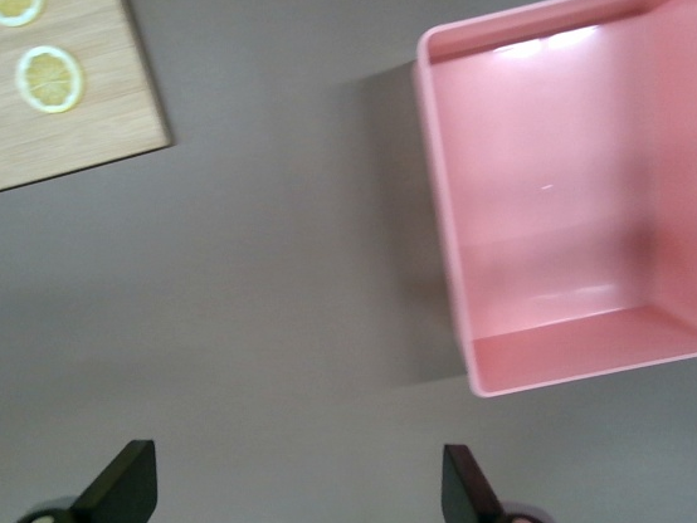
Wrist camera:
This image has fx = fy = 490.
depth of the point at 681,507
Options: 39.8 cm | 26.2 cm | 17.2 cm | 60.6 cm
60.6 cm
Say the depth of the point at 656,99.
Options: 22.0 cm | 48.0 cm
48.0 cm
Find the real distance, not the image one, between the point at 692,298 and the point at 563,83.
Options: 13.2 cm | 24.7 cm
24.7 cm
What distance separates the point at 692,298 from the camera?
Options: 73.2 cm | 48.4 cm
48.4 cm
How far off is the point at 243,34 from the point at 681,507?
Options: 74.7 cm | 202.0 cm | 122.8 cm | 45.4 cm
74.7 cm
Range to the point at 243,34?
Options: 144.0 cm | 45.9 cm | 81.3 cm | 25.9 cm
45.9 cm
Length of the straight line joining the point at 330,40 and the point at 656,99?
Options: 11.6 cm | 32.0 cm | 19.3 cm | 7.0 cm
32.0 cm
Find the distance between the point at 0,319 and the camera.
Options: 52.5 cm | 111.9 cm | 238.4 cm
52.5 cm
